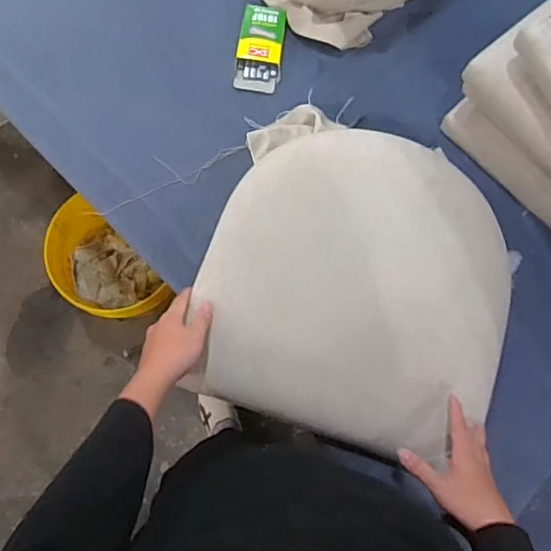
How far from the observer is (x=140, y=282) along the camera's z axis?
1.337 metres

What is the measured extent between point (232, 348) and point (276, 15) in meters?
0.585

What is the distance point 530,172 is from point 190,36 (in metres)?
0.631

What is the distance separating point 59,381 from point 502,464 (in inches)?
47.50

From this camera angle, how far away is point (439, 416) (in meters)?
0.726

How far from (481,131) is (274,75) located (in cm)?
36.0

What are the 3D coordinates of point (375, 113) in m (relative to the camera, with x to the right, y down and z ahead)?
(0.174, -0.284, 0.899)

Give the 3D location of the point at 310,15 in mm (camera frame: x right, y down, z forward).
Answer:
(63, -468, 907)

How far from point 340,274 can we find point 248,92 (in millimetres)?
387

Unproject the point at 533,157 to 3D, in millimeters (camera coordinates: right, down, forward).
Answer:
(384, -178, 780)

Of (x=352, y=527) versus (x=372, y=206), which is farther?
(x=372, y=206)

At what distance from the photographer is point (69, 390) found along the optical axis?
1.551 metres

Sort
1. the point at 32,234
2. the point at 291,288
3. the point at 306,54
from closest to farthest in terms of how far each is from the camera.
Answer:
the point at 291,288, the point at 306,54, the point at 32,234

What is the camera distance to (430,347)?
0.743 m

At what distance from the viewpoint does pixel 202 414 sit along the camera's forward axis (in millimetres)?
1497

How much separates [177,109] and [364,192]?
381mm

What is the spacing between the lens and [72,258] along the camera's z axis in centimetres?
137.5

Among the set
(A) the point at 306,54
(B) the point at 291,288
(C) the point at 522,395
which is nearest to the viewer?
(B) the point at 291,288

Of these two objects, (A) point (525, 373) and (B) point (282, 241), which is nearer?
(B) point (282, 241)

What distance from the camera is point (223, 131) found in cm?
89.5

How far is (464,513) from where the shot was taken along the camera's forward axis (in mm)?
602

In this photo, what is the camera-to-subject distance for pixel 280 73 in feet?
2.959

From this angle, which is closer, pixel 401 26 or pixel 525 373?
pixel 525 373
